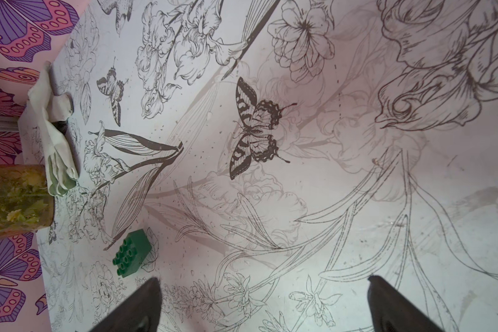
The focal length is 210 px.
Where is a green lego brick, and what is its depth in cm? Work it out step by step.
Pixel: (136, 247)
Edge pixels: (118, 274), (144, 233)
Size in pixels = √((144 − 118)² + (274 − 233)²) = 49 px
True size ≈ 6.6 cm
Depth = focal length × true size ÷ size in pixels = 210 × 6.6 ÷ 49 = 28.3 cm
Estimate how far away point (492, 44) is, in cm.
11.6
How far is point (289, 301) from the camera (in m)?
0.190
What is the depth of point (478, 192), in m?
0.122
